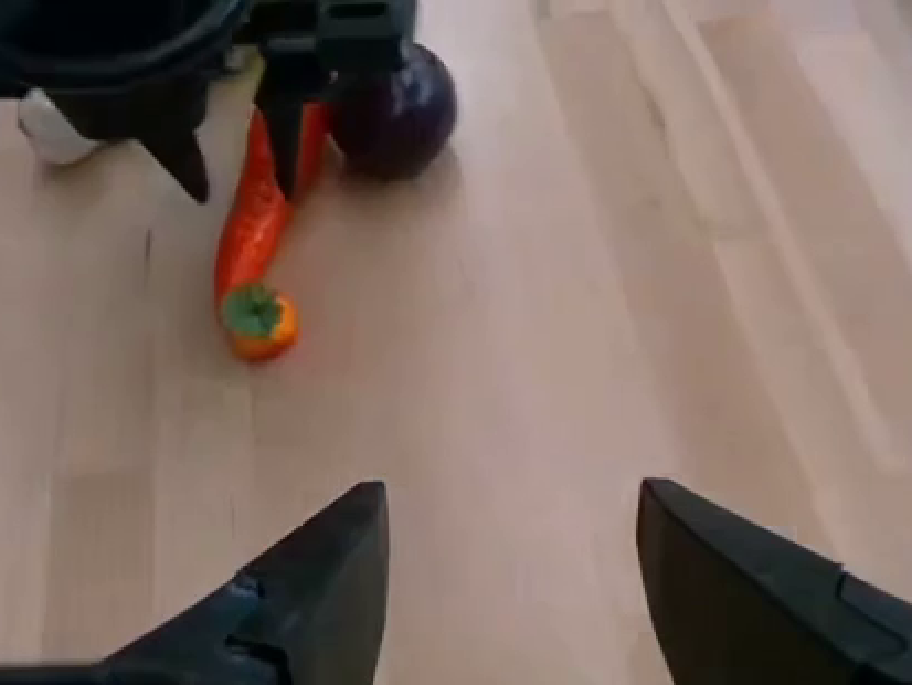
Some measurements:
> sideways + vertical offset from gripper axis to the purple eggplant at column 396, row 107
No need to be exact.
left 3cm and up 6cm
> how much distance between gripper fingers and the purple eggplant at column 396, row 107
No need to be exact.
about 30cm
